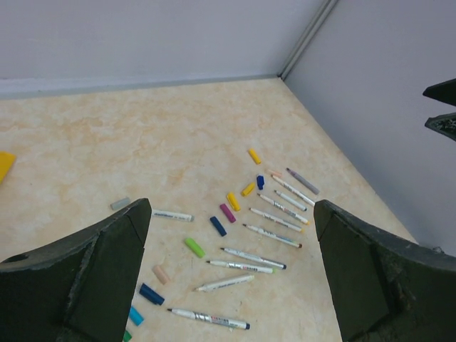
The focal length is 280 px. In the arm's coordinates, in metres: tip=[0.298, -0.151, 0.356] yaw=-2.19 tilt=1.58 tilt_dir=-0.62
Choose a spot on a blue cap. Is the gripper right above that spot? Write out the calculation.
Blue cap: at (146, 291)
Spot straight below the gripper: (150, 330)
Offset right in the image: about -0.016 m
Offset up in the image: about 0.048 m
Image right, in the arm's axes = (cos(yaw), sin(yaw)) = (cos(-2.19), sin(-2.19)) = (-0.580, -0.814)
Image up, in the arm's axes = (-sin(yaw), cos(yaw)) = (0.814, -0.580)
Move = offset right * image right + offset up * image up = -0.016 * (-0.580, -0.814) + 0.048 * (0.814, -0.580) = (0.048, -0.015) m
Goal = tip + move = (0.298, -0.151) + (0.048, -0.015) = (0.346, -0.166) m
Distance to move = sqrt(0.048^2 + (-0.015)^2) = 0.050 m
Lined up (within 0.02 m)? 0.050 >= 0.02, so no
